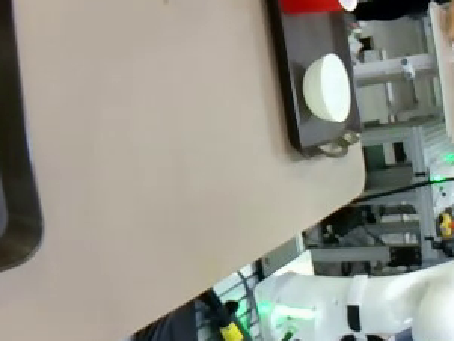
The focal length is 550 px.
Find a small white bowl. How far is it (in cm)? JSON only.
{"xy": [329, 95], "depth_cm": 88.8}
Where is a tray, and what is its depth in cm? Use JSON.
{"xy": [305, 38], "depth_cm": 94.0}
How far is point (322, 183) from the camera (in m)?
0.958
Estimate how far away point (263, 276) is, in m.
1.051
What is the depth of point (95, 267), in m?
0.503
